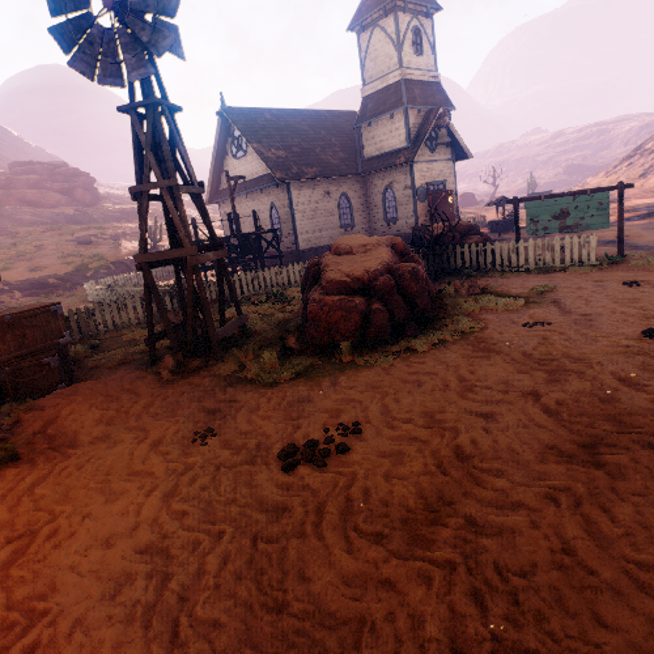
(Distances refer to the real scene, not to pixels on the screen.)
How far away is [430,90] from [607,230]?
12579 millimetres

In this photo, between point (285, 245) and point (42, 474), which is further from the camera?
point (285, 245)

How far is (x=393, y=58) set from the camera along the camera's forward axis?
2331 cm

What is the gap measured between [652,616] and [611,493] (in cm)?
117

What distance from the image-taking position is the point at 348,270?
28.1 ft

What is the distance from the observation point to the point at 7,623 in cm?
324

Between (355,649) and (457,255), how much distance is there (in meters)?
13.5

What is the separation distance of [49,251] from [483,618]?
39803 millimetres

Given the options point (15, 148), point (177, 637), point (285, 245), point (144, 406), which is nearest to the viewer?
point (177, 637)

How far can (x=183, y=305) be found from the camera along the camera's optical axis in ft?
33.7

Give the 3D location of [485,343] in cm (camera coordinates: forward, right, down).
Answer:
(770, 289, 28)

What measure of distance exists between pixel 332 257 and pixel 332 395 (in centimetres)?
411

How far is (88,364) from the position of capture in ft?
32.4

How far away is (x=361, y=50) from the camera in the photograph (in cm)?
2488

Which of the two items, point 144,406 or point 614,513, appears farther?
point 144,406

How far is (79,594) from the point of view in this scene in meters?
3.41

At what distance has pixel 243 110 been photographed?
26.3 metres

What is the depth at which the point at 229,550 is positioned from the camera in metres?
3.64

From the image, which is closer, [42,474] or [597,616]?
[597,616]

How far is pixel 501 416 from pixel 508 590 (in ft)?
8.08

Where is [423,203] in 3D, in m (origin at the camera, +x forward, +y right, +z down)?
(24.80, 5.74, -7.43)

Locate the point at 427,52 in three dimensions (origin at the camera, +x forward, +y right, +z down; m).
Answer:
(24.15, 5.92, -16.25)

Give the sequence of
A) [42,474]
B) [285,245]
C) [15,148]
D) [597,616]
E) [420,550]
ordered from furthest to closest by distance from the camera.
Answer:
1. [15,148]
2. [285,245]
3. [42,474]
4. [420,550]
5. [597,616]
